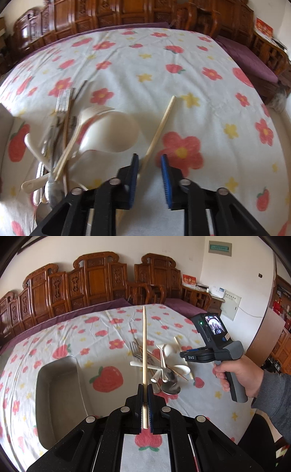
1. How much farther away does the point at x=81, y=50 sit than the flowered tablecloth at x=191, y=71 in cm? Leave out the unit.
8.0
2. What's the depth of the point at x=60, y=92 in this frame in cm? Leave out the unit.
19.3
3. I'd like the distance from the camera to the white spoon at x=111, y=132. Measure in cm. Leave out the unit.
12.0
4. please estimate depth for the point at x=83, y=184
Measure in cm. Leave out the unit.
10.9
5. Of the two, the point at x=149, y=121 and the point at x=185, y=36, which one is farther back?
point at x=185, y=36
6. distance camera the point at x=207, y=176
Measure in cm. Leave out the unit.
11.4
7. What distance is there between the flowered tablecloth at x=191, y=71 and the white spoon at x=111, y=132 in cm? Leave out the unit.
18.8
